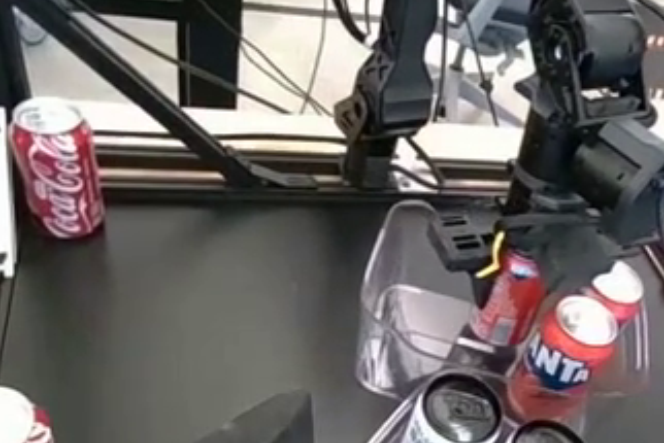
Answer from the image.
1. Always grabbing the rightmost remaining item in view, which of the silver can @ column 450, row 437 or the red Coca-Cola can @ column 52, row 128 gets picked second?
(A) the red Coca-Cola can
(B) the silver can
A
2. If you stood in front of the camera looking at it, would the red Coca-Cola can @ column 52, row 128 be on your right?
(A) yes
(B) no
A
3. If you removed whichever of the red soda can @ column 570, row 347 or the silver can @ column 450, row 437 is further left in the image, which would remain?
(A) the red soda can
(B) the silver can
A
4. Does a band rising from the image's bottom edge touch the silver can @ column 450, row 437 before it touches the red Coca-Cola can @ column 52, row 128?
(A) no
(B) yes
B
